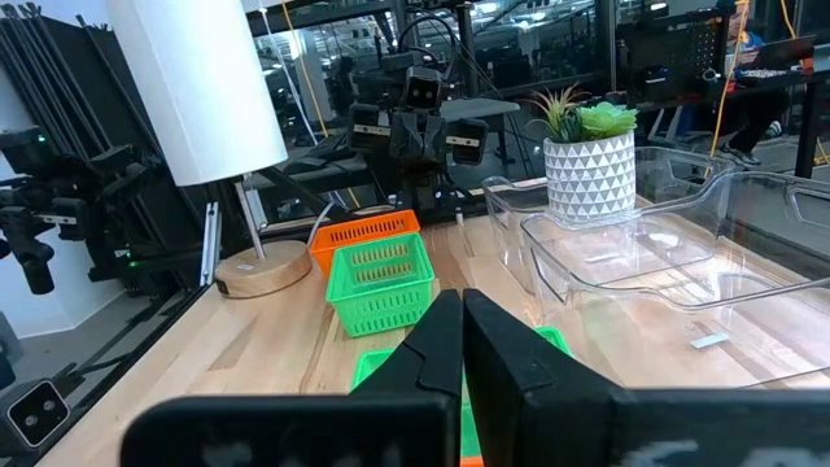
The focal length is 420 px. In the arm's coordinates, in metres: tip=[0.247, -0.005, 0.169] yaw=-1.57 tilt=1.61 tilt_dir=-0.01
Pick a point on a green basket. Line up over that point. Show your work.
Green basket: at (379, 293)
Where the gripper would land: below the image
Gap right in the image ≈ -0.080 m
Gap up in the image ≈ 0.310 m
Image right, in the arm's axes = (cos(yaw), sin(yaw)) = (cos(-1.57), sin(-1.57)) = (0.001, -1.000)
Image up, in the arm's axes = (-sin(yaw), cos(yaw)) = (1.000, 0.001)
Move = gap right × image right + gap up × image up = -0.080 × (0.001, -1.000) + 0.310 × (1.000, 0.001) = (0.310, 0.080) m
Goal = tip + move = (0.247, -0.005) + (0.310, 0.080) = (0.557, 0.075) m
Distance to move = √(0.310² + 0.080²) = 0.320 m
Lined up before moving (within 0.02 m)? 0.320 ≥ 0.02, so no
